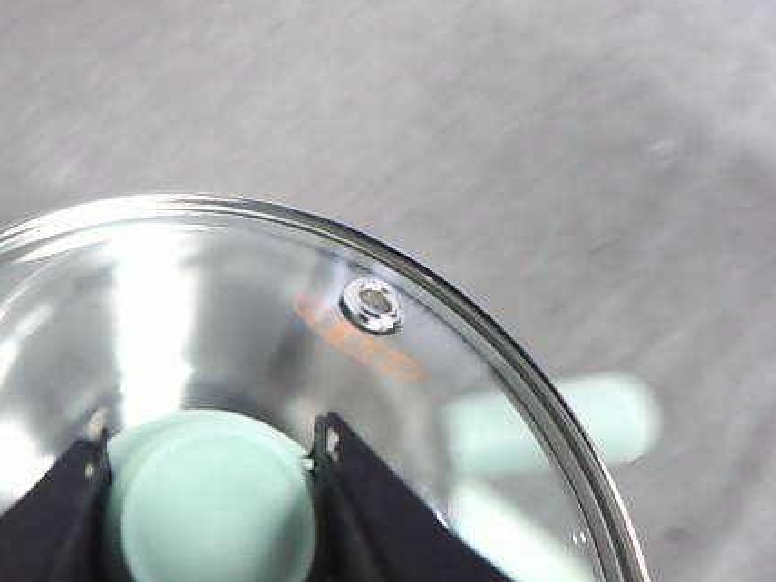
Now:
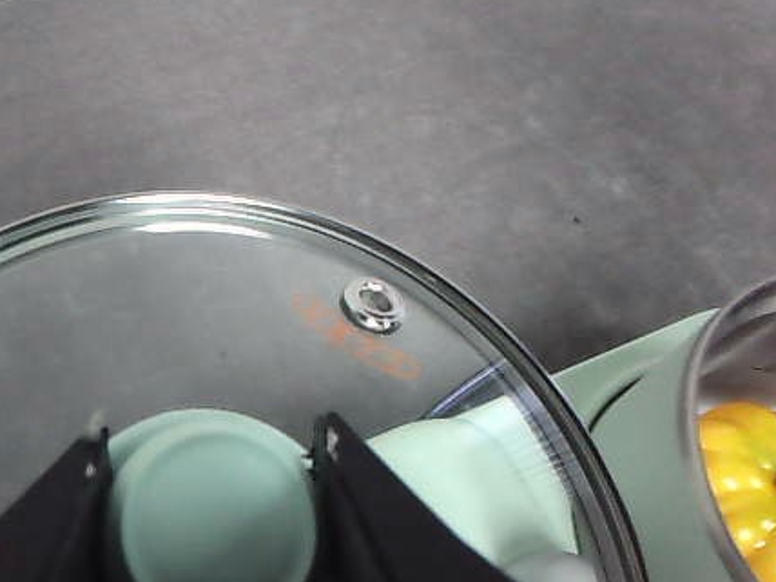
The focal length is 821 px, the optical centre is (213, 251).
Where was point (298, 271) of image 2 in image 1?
moved
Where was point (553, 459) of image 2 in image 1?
moved
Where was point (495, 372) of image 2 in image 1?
moved
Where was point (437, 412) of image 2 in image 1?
moved
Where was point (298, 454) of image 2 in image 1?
moved
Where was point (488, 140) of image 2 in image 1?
out of view
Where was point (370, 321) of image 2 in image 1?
moved
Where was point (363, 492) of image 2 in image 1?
on the gripper
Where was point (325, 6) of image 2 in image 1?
out of view
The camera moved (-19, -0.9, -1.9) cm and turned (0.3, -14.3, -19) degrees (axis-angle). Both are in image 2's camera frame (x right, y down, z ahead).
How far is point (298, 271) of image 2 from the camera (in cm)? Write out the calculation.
Same point in image 1: it moved, so can't triangulate
Depth by eye ~ 16.9 cm
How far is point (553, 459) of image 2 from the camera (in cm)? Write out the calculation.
Same point in image 1: it moved, so can't triangulate
Depth by eye ~ 15.2 cm
